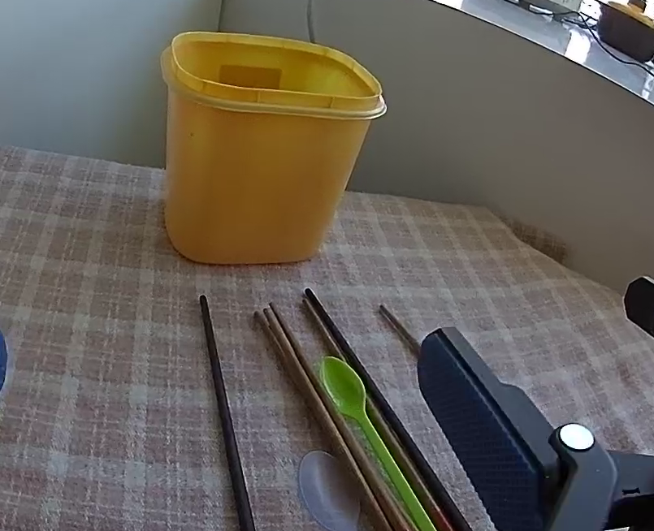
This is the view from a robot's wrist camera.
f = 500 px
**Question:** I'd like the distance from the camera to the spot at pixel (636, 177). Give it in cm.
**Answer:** 44.9 cm

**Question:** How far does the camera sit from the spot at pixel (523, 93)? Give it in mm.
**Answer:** 466 mm

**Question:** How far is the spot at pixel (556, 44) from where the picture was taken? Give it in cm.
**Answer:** 48.3 cm

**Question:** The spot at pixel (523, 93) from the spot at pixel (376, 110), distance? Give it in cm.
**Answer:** 26.3 cm

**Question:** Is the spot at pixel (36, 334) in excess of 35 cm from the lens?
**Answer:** no

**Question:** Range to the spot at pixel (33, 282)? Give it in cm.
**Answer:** 25.9 cm

